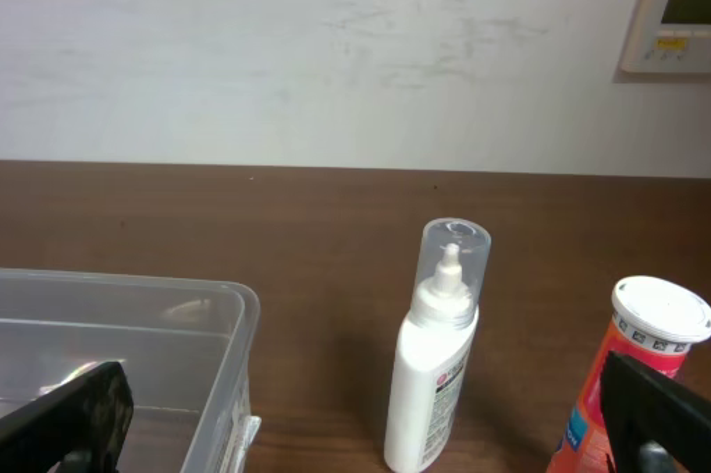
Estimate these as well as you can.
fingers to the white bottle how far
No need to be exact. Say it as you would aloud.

one hundred nineteen millimetres

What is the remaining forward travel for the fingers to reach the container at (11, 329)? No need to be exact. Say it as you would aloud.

one hundred thirty-two millimetres

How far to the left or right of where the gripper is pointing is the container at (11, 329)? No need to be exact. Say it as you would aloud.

left by one hundred ninety-one millimetres

